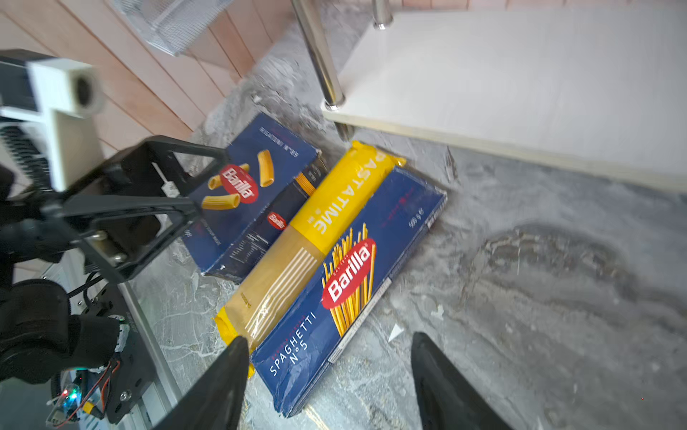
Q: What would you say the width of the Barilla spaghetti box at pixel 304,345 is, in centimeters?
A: 6.9 cm
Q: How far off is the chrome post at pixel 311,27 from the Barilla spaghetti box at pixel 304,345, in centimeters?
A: 30.4 cm
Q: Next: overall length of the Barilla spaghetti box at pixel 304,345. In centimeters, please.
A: 26.2 cm
